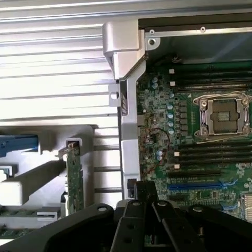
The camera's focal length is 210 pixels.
depth of the bare CPU socket near (223, 114)
Answer in metres. Tell me briefly. 0.346 m or so.
depth of point (144, 28)
Answer in metres. Tell me briefly. 0.205 m or so.
depth of point (136, 13)
Answer in metres. Tell me briefly. 0.361 m or so.
depth of point (44, 21)
Answer in metres. Tell me briefly. 0.377 m or so.
depth of point (8, 151)
Answer in metres. Tell me briefly. 0.262 m or so.
depth of point (84, 213)
Answer in metres. Tell me briefly. 0.097 m or so.
